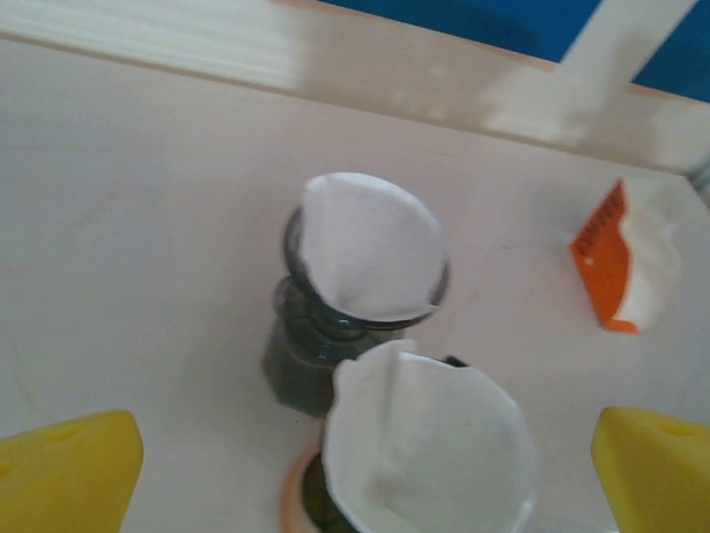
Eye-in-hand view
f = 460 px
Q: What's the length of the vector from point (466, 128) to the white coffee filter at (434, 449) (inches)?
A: Best guess: 23.1 in.
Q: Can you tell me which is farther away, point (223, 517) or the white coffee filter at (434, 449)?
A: Point (223, 517), it's more distant.
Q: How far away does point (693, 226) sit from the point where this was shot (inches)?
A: It's 28.4 in away.
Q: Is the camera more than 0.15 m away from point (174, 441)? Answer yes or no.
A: Yes.
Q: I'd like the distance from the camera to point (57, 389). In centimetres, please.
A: The depth is 34.0 cm.
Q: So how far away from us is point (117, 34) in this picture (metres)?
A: It's roughly 0.567 m from the lens.
